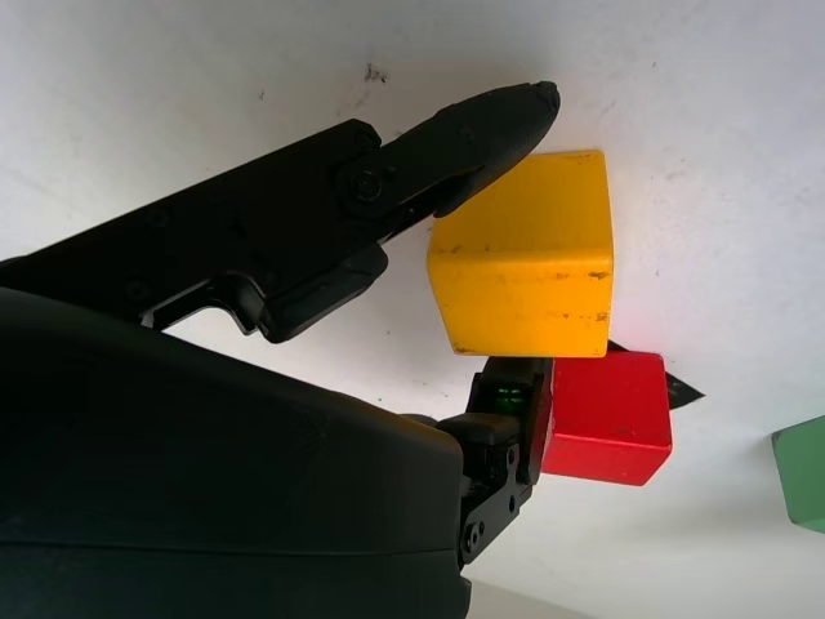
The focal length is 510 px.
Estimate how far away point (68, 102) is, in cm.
17.7
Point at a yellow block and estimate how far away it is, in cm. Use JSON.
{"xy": [520, 263], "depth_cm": 13.2}
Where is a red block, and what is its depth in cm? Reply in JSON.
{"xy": [611, 412], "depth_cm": 21.3}
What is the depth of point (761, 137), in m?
0.142
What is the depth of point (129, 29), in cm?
15.1
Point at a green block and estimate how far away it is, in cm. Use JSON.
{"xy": [797, 444], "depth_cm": 25.1}
